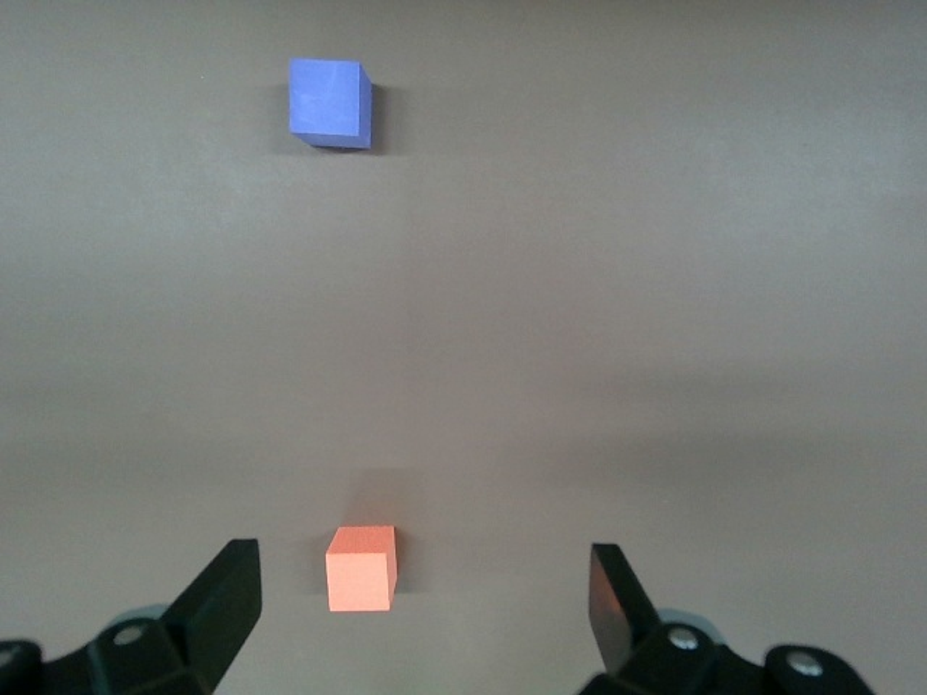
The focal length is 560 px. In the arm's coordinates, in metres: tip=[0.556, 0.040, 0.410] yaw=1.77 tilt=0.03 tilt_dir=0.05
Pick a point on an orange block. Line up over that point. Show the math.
Orange block: at (362, 550)
Going straight down, the gripper lands at: (454, 348)
Error right in the picture ≈ -0.093 m
Error up in the picture ≈ -0.196 m
Picture right, in the arm's axes = (cos(yaw), sin(yaw)) = (cos(1.77), sin(1.77)) = (-0.198, 0.980)
Picture up, in the arm's axes = (-sin(yaw), cos(yaw)) = (-0.980, -0.198)
Move = error right · picture right + error up · picture up = -0.093 · (-0.198, 0.980) + (-0.196) · (-0.980, -0.198) = (0.210, -0.052) m
Target = tip + move = (0.556, 0.040) + (0.210, -0.052) = (0.766, -0.012) m
Distance to move = √(0.210² + (-0.052)²) = 0.216 m
Already lined up (within 0.02 m)? 0.216 ≥ 0.02, so no
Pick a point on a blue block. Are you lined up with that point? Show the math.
Blue block: at (329, 90)
Going straight down, the gripper lands at: (454, 348)
Error right in the picture ≈ -0.100 m
Error up in the picture ≈ 0.230 m
Picture right, in the arm's axes = (cos(yaw), sin(yaw)) = (cos(1.77), sin(1.77)) = (-0.198, 0.980)
Picture up, in the arm's axes = (-sin(yaw), cos(yaw)) = (-0.980, -0.198)
Move = error right · picture right + error up · picture up = -0.100 · (-0.198, 0.980) + 0.230 · (-0.980, -0.198) = (-0.206, -0.144) m
Target = tip + move = (0.556, 0.040) + (-0.206, -0.144) = (0.350, -0.104) m
Distance to move = √((-0.206)² + (-0.144)²) = 0.251 m
Lined up (within 0.02 m)? 0.251 ≥ 0.02, so no
